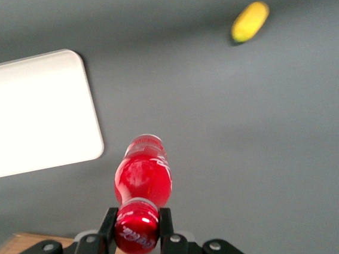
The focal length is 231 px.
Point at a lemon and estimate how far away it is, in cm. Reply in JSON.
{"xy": [249, 21], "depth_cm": 45.2}
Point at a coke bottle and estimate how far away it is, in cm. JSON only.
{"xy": [143, 173], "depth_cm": 17.6}
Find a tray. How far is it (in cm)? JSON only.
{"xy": [23, 115], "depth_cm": 55.0}
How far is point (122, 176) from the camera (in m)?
0.182
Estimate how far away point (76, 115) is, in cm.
54.7
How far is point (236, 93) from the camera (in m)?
0.534
